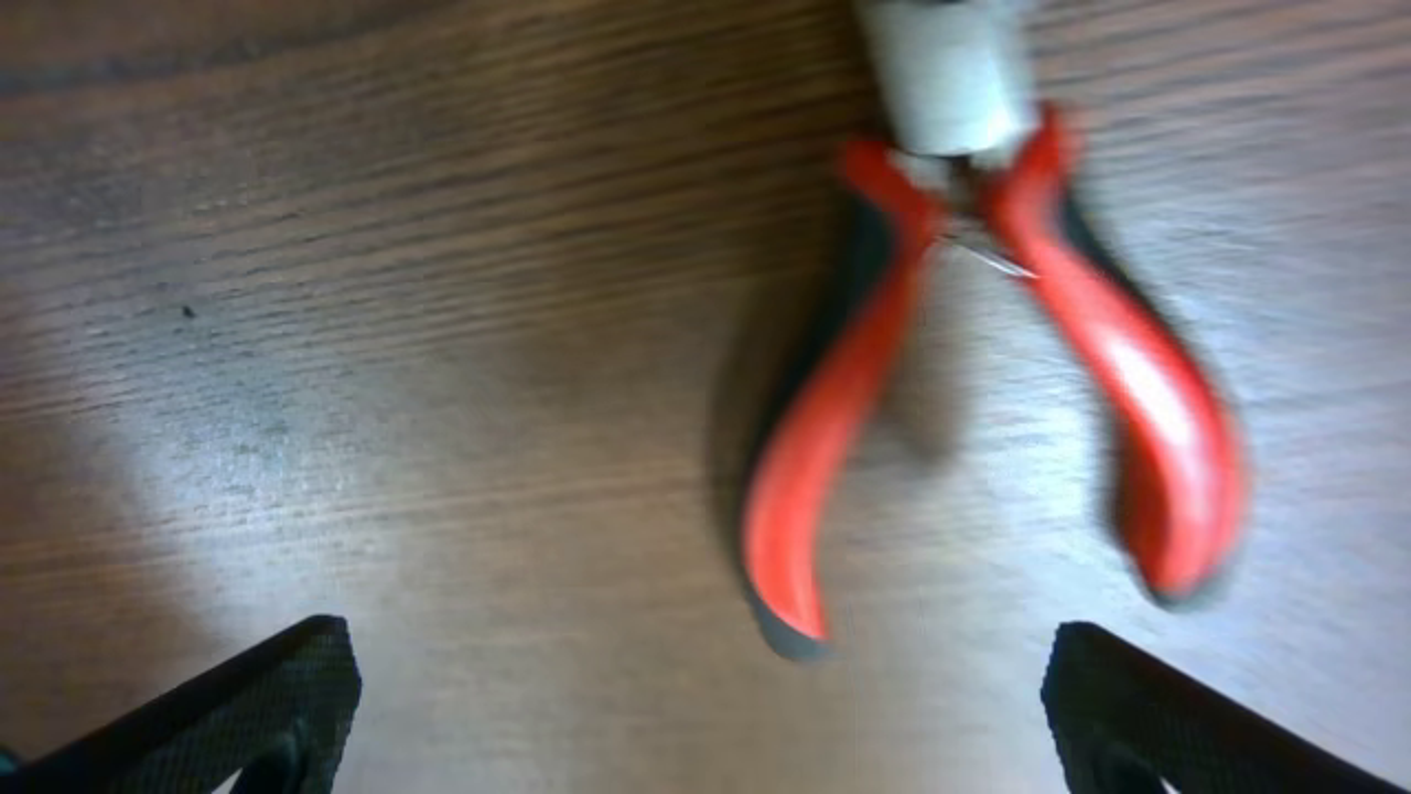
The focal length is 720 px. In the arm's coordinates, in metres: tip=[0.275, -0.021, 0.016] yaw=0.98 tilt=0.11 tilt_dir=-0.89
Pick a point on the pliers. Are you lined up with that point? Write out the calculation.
Pliers: pixel (973, 124)
Spot straight below the gripper: (705, 519)
Offset right in the picture ≈ 0.028 m
Offset up in the picture ≈ 0.064 m
Picture right, in the arm's axes = (cos(yaw), sin(yaw)) = (cos(0.98), sin(0.98)) = (0.557, 0.830)
Picture up, in the arm's axes = (-sin(yaw), cos(yaw)) = (-0.830, 0.557)
Move = offset right × picture right + offset up × picture up = 0.028 × (0.557, 0.830) + 0.064 × (-0.830, 0.557) = (-0.038, 0.059) m
Target = tip + move = (0.275, -0.021) + (-0.038, 0.059) = (0.237, 0.038) m
Distance to move = √((-0.038)² + 0.059²) = 0.070 m
Lined up (within 0.02 m)? 0.070 ≥ 0.02, so no
